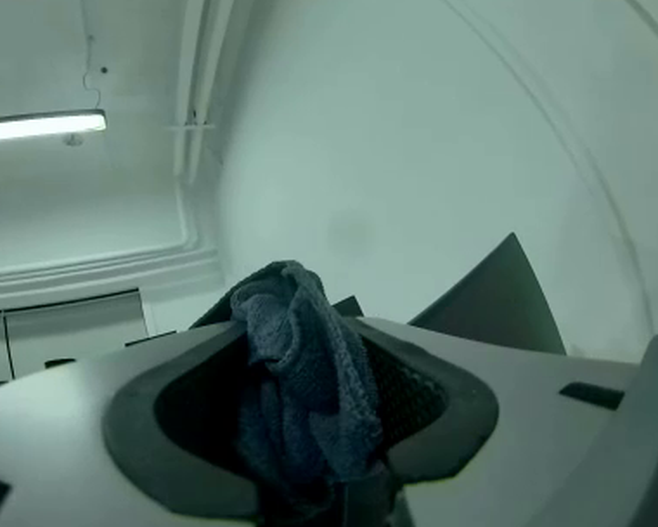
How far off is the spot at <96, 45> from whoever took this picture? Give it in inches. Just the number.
41.8
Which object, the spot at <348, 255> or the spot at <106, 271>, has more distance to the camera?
spot at <106, 271>
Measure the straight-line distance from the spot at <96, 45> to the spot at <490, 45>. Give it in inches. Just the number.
99.8
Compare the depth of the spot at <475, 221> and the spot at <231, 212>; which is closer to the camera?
spot at <475, 221>
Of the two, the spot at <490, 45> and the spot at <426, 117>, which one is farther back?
spot at <426, 117>
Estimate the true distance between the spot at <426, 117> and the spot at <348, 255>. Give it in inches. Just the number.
26.4
